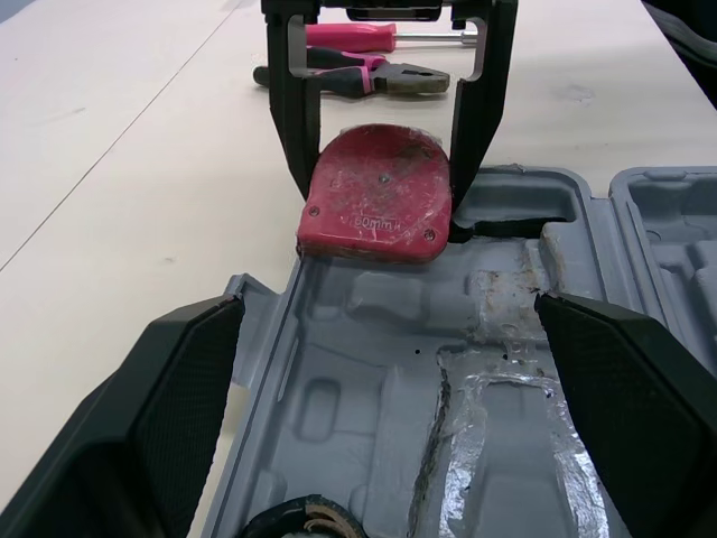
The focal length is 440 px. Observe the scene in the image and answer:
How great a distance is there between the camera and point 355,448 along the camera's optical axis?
0.138m

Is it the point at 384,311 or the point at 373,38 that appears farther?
the point at 373,38

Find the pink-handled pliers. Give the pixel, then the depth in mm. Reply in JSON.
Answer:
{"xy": [359, 80], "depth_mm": 308}

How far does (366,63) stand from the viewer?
1.054 feet

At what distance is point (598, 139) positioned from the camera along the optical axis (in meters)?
0.233

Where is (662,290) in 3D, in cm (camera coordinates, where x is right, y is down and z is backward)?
(10.4, 0.6, -14.6)

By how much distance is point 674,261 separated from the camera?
0.159m

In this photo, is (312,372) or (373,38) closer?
(312,372)

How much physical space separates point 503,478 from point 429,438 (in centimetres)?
2.3

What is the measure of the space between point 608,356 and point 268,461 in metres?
0.106

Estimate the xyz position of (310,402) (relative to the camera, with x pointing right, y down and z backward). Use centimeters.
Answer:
(-1.5, 4.5, -15.1)

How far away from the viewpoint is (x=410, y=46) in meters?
0.357

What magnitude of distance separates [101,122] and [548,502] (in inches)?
15.97

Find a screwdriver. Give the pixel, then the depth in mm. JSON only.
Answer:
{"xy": [359, 37], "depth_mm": 360}

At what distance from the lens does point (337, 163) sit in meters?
0.178

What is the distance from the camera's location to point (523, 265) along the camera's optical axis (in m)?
0.177

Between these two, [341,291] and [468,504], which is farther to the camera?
[341,291]

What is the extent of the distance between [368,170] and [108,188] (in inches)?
8.04

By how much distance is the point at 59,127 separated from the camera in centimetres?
37.4
